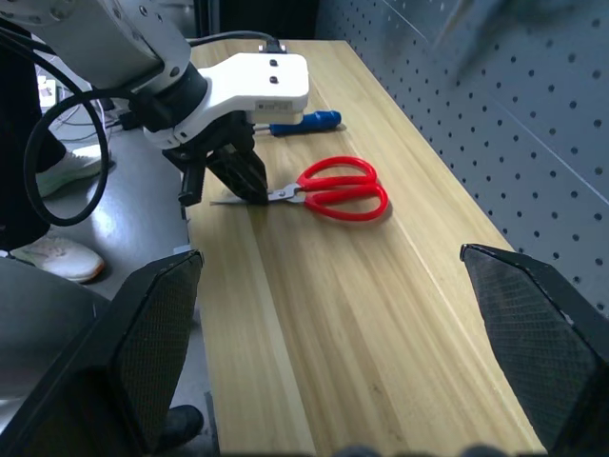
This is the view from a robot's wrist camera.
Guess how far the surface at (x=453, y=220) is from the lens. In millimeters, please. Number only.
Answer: 365
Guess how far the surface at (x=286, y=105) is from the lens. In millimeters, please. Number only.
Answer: 249
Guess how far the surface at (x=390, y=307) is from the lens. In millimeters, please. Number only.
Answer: 293
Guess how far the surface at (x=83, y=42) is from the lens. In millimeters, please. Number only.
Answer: 195
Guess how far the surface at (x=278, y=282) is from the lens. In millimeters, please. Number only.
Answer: 296
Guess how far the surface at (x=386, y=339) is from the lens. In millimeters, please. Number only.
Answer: 275
